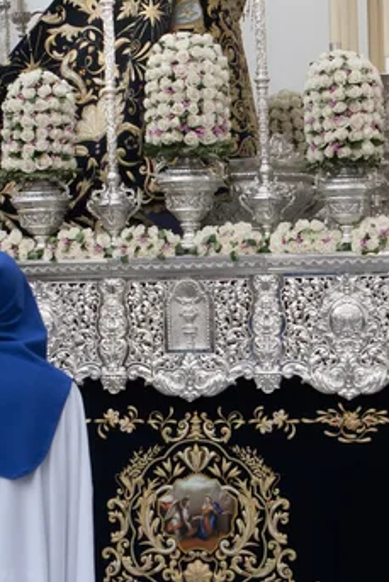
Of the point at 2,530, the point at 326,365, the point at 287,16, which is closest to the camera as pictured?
the point at 2,530

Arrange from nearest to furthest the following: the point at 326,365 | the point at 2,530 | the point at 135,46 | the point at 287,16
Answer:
the point at 2,530 < the point at 326,365 < the point at 135,46 < the point at 287,16

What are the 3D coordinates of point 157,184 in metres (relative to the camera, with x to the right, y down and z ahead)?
(-0.16, -0.46, 11.88)

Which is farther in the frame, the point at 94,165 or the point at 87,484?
the point at 94,165

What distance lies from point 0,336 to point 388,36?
6009mm

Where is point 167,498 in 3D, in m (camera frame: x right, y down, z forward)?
(-0.11, 0.82, 11.07)

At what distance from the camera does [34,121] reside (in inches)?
453

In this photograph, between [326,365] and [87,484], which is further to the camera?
[326,365]

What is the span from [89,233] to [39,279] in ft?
0.97

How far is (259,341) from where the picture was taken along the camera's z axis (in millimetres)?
10786

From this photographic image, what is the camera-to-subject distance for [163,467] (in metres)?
11.1

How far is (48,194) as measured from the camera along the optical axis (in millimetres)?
11736

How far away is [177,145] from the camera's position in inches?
439

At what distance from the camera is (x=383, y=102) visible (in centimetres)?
1241

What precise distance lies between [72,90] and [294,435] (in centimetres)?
215

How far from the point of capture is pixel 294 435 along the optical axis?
10854 mm

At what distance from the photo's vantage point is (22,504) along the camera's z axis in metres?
7.00

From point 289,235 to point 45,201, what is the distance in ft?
4.28

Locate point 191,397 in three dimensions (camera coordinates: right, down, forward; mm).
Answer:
(-13, 419, 10923)

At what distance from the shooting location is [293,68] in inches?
915

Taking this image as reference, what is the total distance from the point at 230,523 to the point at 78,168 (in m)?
2.21

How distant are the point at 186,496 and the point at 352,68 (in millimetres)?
1822
